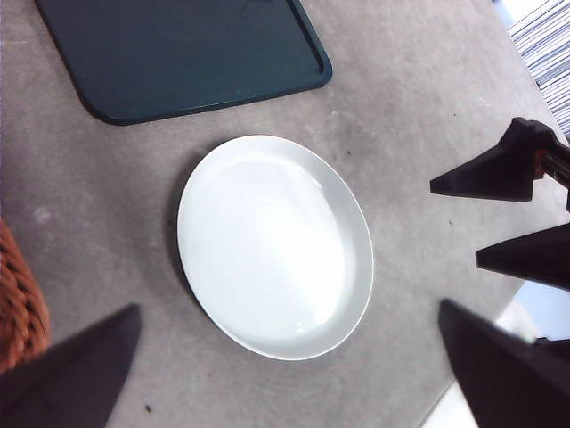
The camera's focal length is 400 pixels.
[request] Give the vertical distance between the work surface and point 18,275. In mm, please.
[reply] about 67 mm
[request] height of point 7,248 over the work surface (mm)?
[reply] about 66 mm
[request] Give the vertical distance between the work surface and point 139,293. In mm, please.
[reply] about 0 mm
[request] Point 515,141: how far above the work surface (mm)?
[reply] about 180 mm
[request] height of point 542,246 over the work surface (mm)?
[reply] about 191 mm
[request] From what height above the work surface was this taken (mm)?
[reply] about 280 mm
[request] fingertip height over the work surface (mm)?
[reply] about 177 mm
